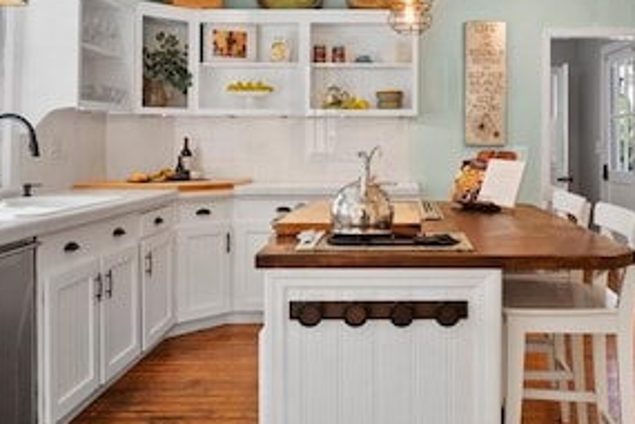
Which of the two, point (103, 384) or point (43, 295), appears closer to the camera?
point (43, 295)

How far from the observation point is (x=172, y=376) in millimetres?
3843

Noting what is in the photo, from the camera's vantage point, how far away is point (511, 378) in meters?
2.06

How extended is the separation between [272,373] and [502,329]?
0.69 metres

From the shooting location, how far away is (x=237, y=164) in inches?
211

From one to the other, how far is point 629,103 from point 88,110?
14.0ft

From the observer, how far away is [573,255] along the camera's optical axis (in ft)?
6.07

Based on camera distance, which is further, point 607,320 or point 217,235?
point 217,235

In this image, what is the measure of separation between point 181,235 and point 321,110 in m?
1.32

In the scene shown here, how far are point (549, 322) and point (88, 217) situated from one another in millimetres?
2034

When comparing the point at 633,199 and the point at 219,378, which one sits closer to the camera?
the point at 219,378

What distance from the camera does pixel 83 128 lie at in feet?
14.6

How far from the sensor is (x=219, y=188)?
4640 millimetres

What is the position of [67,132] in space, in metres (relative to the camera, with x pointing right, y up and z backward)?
(-1.46, 0.48, -4.29)

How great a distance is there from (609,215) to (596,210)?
0.51 ft

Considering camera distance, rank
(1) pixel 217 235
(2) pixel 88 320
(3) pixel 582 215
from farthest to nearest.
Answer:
(1) pixel 217 235
(2) pixel 88 320
(3) pixel 582 215

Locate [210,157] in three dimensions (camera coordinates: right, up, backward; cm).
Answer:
(-79, 43, -537)

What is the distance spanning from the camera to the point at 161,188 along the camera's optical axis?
4276 millimetres

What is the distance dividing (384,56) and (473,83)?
2.31 feet

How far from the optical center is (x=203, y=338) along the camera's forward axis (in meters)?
4.55

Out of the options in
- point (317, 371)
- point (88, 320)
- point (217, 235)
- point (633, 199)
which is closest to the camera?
point (317, 371)

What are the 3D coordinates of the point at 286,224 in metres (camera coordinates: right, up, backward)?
(-0.10, -0.04, -2.48)

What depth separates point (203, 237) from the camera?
4596mm
